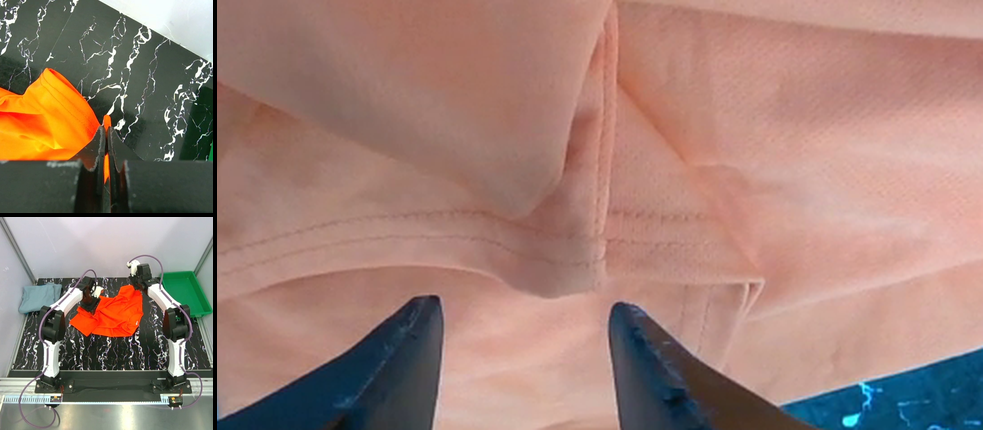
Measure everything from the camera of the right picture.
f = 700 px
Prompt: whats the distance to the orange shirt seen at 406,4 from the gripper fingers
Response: 6.7 centimeters.

